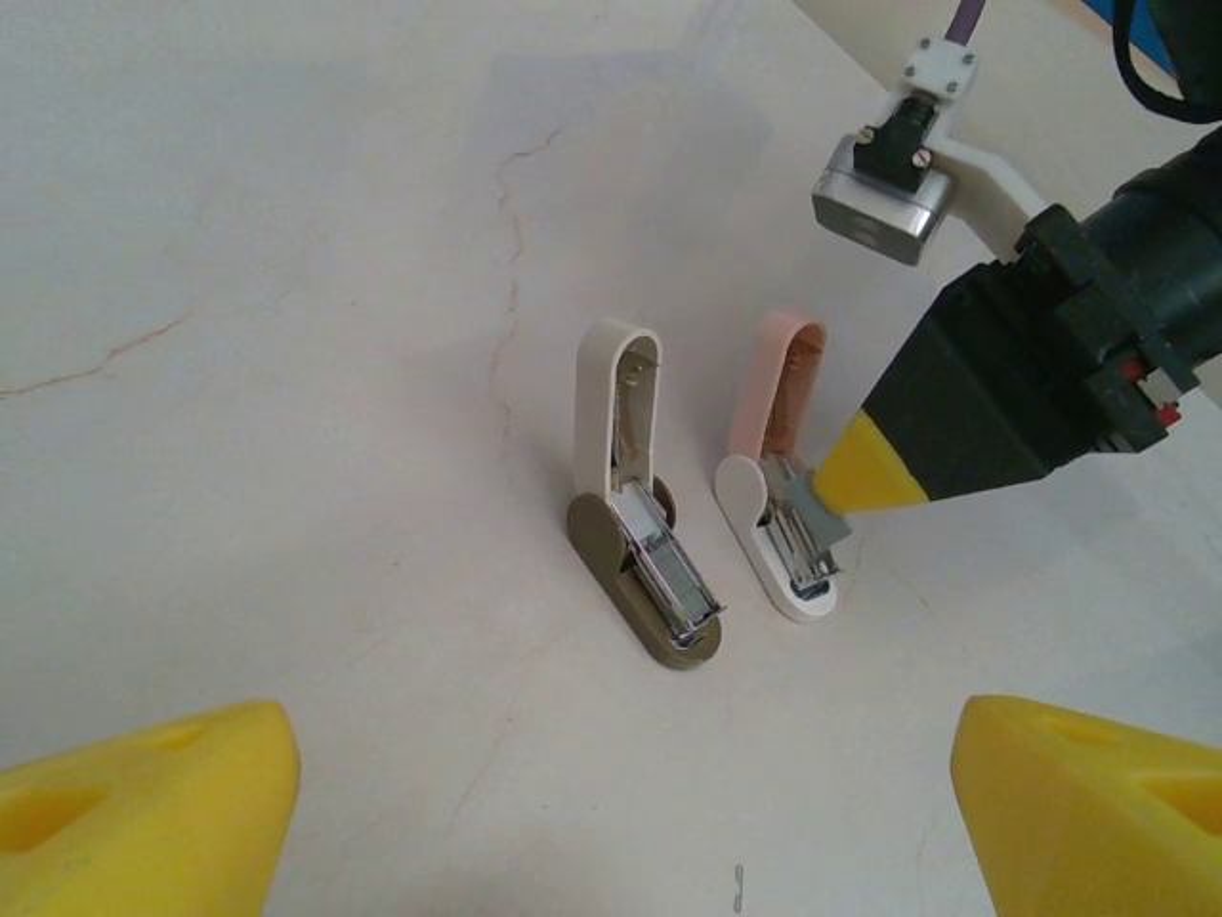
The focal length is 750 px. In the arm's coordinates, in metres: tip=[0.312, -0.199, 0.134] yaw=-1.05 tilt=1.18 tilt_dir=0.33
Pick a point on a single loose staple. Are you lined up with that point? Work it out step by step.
Single loose staple: pixel (739, 881)
Where the gripper would land if lowered vertically: (416, 892)
Gap right in the image ≈ 0.092 m
Gap up in the image ≈ 0.010 m
Image right, in the arm's axes = (cos(yaw), sin(yaw)) = (cos(-1.05), sin(-1.05)) = (0.498, -0.867)
Image up, in the arm's axes = (-sin(yaw), cos(yaw)) = (0.867, 0.498)
Move = gap right · image right + gap up · image up = 0.092 · (0.498, -0.867) + 0.010 · (0.867, 0.498) = (0.054, -0.075) m
Target = tip + move = (0.312, -0.199) + (0.054, -0.075) = (0.366, -0.274) m
Distance to move = √(0.054² + (-0.075)²) = 0.092 m
Lined up (within 0.02 m)? 0.092 ≥ 0.02, so no
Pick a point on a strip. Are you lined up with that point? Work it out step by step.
Strip: pixel (814, 505)
Where the gripper would land if lowered vertically: (416, 892)
Gap right in the image ≈ 0.118 m
Gap up in the image ≈ 0.127 m
Image right, in the arm's axes = (cos(yaw), sin(yaw)) = (cos(-1.05), sin(-1.05)) = (0.498, -0.867)
Image up, in the arm's axes = (-sin(yaw), cos(yaw)) = (0.867, 0.498)
Move = gap right · image right + gap up · image up = 0.118 · (0.498, -0.867) + 0.127 · (0.867, 0.498) = (0.169, -0.039) m
Target = tip + move = (0.312, -0.199) + (0.169, -0.039) = (0.481, -0.238) m
Distance to move = √(0.169² + (-0.039)²) = 0.173 m
Lined up (within 0.02 m)? 0.173 ≥ 0.02, so no
